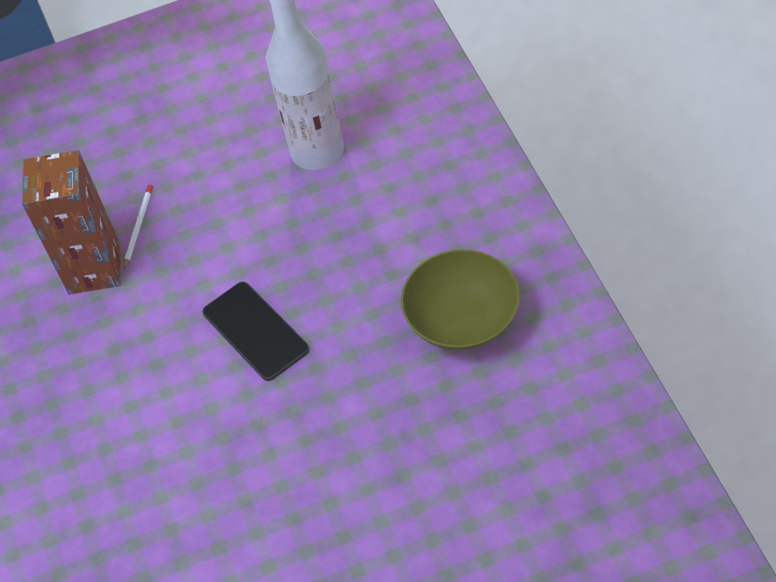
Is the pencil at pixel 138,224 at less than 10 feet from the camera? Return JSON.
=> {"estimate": true}
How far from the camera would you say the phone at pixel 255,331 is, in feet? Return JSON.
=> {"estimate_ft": 6.0}
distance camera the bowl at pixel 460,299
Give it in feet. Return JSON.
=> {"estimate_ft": 6.0}
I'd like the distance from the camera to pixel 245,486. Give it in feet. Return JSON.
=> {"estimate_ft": 5.6}
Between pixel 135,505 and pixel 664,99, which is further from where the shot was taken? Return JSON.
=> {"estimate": "pixel 664,99"}
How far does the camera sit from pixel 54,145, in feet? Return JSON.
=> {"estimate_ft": 6.8}
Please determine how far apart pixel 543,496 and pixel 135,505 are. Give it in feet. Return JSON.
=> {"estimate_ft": 1.6}
